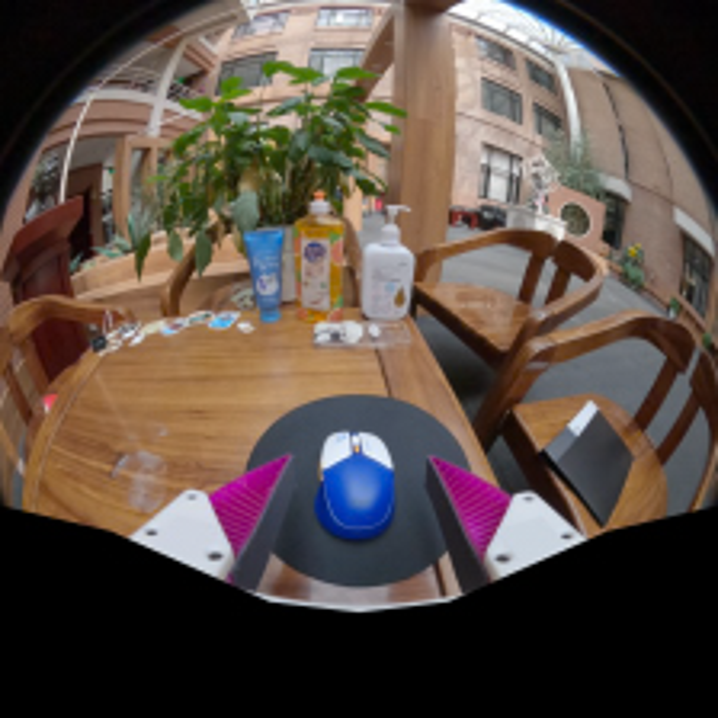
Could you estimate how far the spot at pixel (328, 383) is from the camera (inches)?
13.8 inches
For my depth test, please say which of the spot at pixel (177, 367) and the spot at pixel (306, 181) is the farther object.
The spot at pixel (306, 181)
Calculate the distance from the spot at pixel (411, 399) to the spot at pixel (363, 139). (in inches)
27.9 inches
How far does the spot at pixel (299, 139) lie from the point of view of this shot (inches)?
21.9 inches
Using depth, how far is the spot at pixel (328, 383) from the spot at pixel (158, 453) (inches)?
8.9 inches
